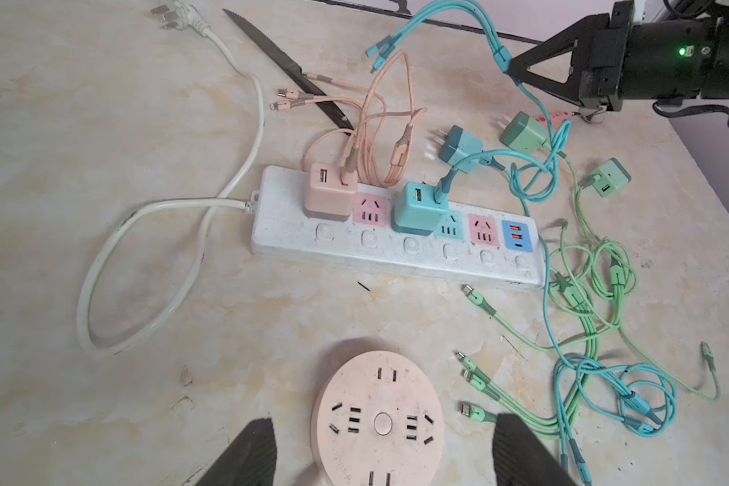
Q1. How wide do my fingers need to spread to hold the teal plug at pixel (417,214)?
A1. 0.046 m

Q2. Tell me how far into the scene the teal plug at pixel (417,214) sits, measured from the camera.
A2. 0.325 m

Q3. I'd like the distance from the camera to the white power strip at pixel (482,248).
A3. 0.375 m

